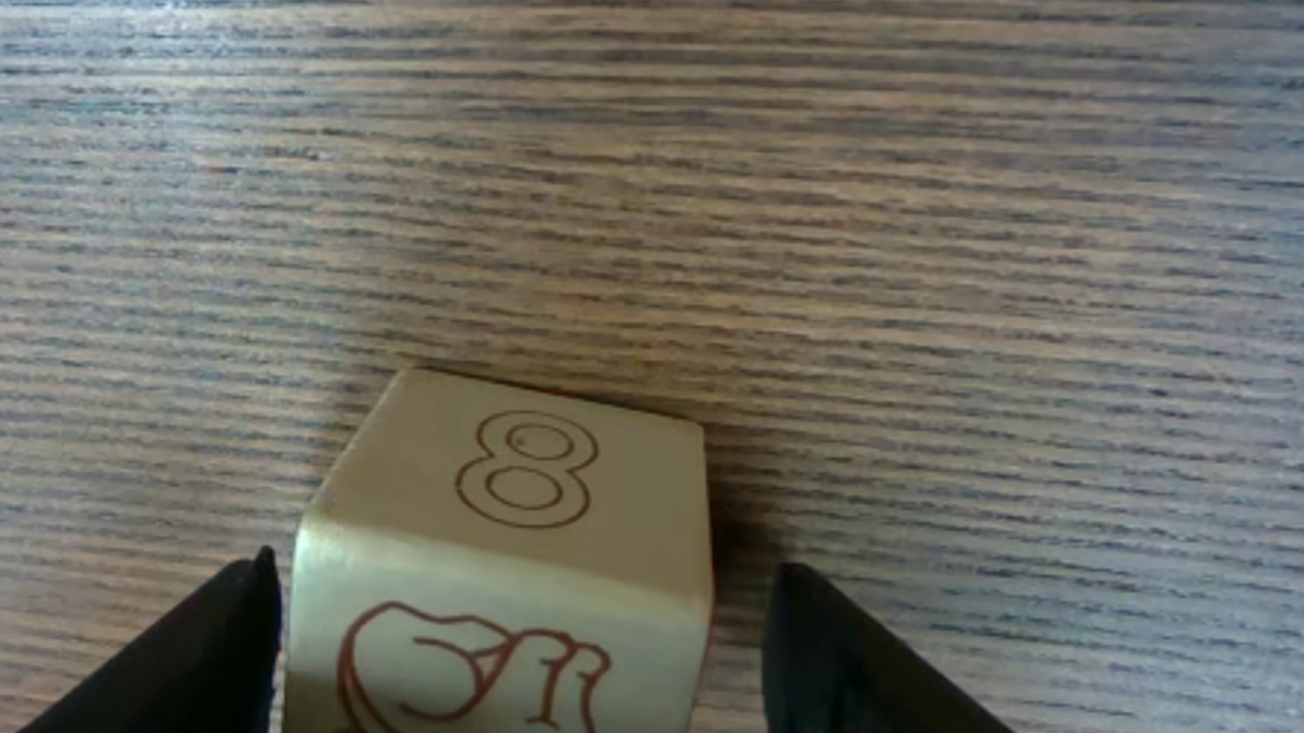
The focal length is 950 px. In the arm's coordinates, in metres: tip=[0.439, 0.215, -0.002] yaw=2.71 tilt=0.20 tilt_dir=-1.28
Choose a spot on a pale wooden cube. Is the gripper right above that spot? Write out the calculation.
Pale wooden cube: at (502, 587)
Where the gripper would land: (519, 608)
Offset right in the picture ≈ 0.002 m
Offset up in the picture ≈ 0.017 m
Picture right, in the arm's axes = (cos(yaw), sin(yaw)) = (cos(2.71), sin(2.71)) = (-0.908, 0.418)
Picture up, in the arm's axes = (-sin(yaw), cos(yaw)) = (-0.418, -0.908)
Move = offset right × picture right + offset up × picture up = 0.002 × (-0.908, 0.418) + 0.017 × (-0.418, -0.908) = (-0.009, -0.015) m
Goal = tip + move = (0.439, 0.215) + (-0.009, -0.015) = (0.430, 0.200) m
Length of the move = √((-0.009)² + (-0.015)²) = 0.017 m
Lined up (within 0.02 m)? 0.017 < 0.02, so yes
